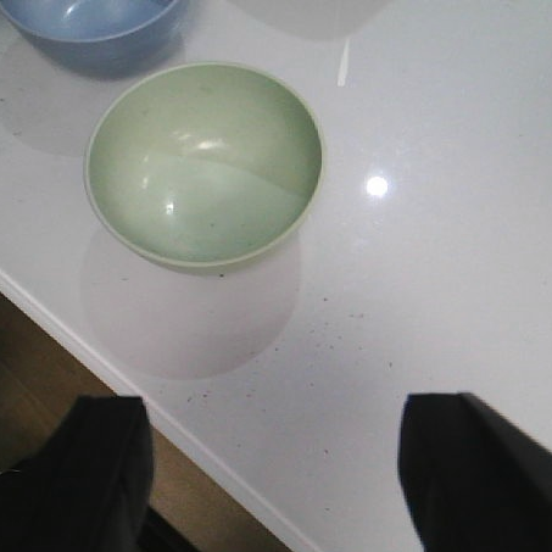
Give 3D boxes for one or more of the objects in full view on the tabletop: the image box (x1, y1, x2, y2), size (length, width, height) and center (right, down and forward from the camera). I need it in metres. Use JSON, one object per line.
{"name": "green bowl", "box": [85, 63, 323, 268], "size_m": [0.127, 0.104, 0.063], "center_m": [-0.039, -0.062, 0.363]}

